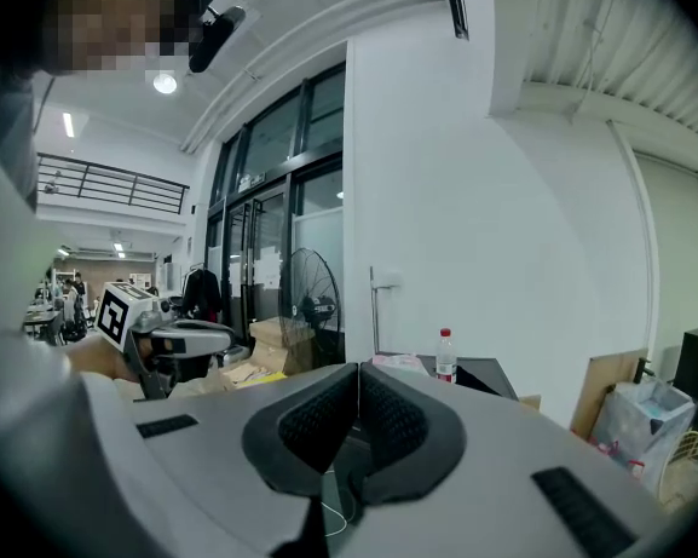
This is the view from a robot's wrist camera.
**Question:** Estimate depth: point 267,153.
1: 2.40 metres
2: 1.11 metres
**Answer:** 1

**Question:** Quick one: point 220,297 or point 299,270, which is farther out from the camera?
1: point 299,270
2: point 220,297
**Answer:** 2

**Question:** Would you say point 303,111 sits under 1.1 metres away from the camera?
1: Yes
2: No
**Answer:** 2

